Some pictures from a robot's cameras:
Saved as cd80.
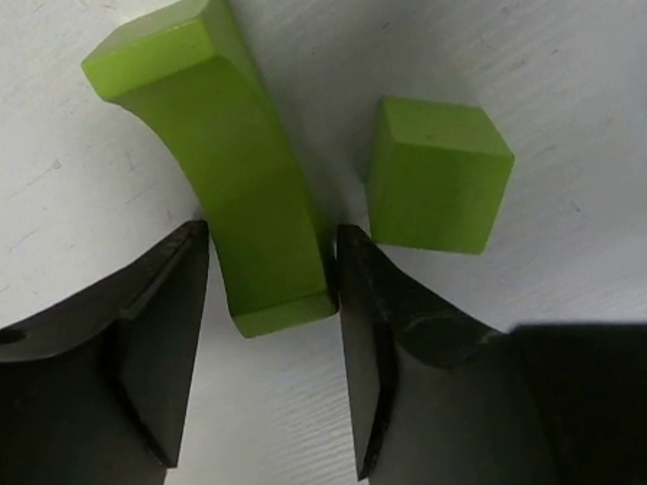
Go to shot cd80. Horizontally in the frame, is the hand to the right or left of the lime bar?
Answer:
Right
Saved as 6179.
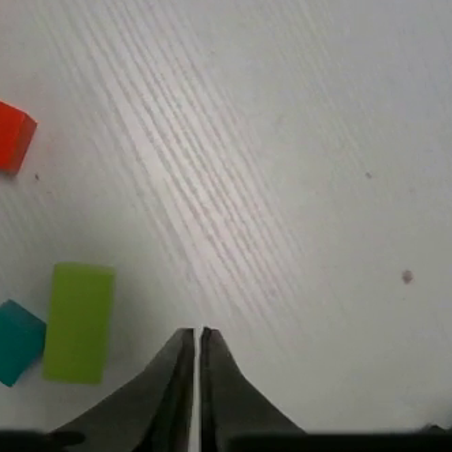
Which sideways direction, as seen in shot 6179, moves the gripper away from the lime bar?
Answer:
Right
